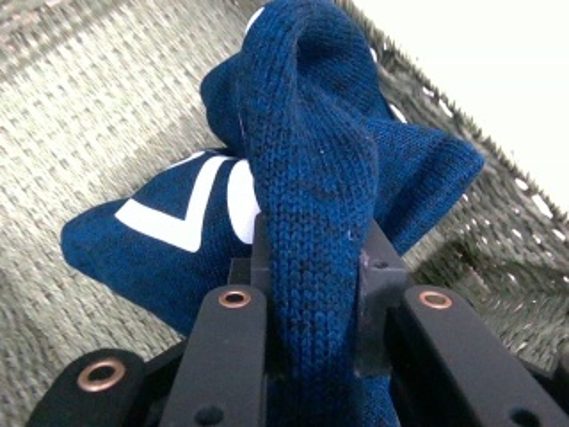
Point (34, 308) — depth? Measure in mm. 253 mm
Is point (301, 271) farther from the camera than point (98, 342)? No
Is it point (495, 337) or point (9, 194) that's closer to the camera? Point (495, 337)
